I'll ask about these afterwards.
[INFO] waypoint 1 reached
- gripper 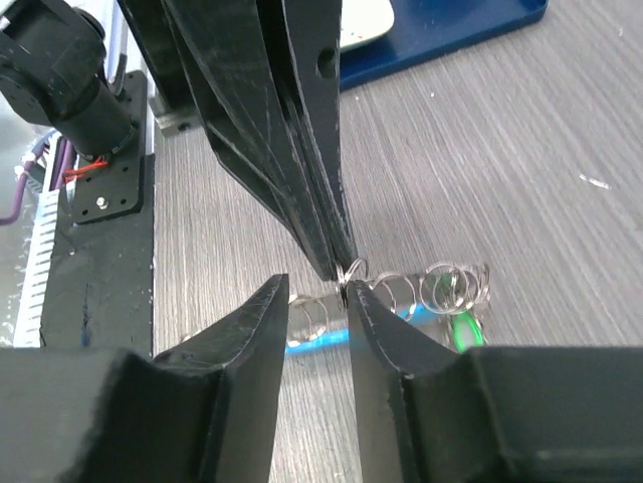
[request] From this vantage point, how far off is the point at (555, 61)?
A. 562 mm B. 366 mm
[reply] B. 366 mm
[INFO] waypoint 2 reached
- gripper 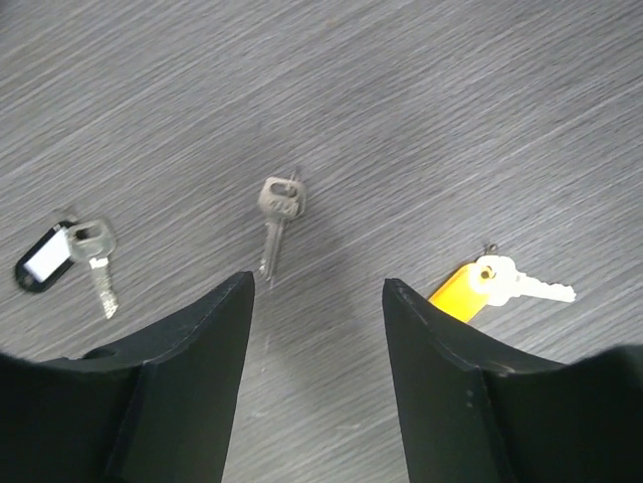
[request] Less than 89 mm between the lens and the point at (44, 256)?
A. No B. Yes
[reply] A. No
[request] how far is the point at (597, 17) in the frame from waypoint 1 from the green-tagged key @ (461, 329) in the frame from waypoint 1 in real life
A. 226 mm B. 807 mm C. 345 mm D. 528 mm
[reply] C. 345 mm
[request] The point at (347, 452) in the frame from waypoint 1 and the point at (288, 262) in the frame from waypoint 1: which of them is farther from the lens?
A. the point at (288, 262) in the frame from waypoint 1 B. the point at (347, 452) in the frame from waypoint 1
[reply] A. the point at (288, 262) in the frame from waypoint 1
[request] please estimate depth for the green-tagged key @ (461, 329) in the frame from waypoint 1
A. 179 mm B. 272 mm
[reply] B. 272 mm
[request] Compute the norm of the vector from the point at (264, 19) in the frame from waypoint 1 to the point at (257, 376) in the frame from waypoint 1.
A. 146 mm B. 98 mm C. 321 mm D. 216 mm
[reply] B. 98 mm
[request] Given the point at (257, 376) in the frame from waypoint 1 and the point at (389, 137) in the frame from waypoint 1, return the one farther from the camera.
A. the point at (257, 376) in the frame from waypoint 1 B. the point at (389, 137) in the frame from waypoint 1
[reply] B. the point at (389, 137) in the frame from waypoint 1
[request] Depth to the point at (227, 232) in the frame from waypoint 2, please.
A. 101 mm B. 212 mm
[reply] B. 212 mm
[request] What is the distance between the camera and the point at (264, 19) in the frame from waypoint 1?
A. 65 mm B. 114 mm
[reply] B. 114 mm
